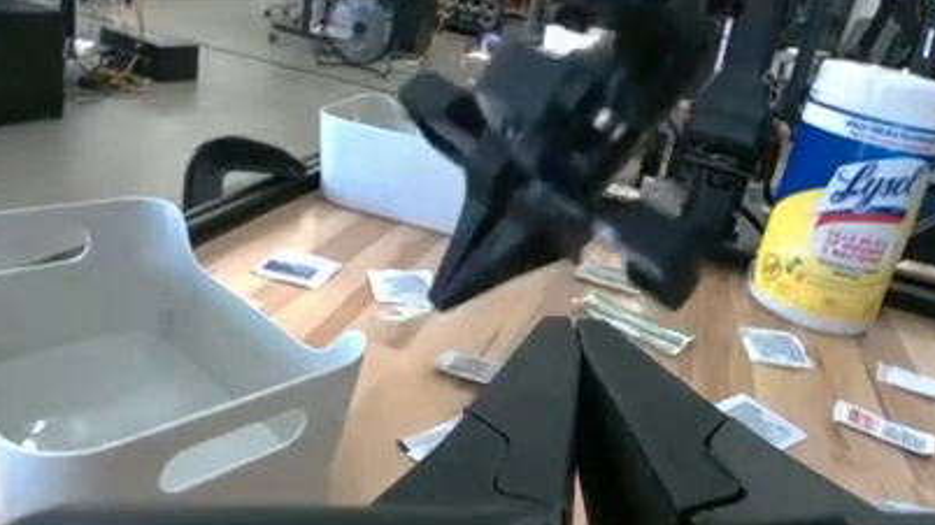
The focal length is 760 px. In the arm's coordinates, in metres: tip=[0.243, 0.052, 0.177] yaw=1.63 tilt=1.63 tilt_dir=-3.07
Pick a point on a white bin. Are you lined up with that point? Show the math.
White bin: pixel (103, 386)
Spot straight below the gripper: below the picture
Offset right in the picture ≈ -0.189 m
Offset up in the picture ≈ 0.243 m
Picture right, in the arm's axes = (cos(yaw), sin(yaw)) = (cos(1.63), sin(1.63)) = (-0.059, 0.998)
Picture up, in the arm's axes = (-sin(yaw), cos(yaw)) = (-0.998, -0.059)
Move = offset right × picture right + offset up × picture up = -0.189 × (-0.059, 0.998) + 0.243 × (-0.998, -0.059) = (-0.231, -0.203) m
Goal = tip + move = (0.243, 0.052) + (-0.231, -0.203) = (0.012, -0.151) m
Distance to move = √((-0.231)² + (-0.203)²) = 0.308 m
Lined up (within 0.02 m)? 0.308 ≥ 0.02, so no
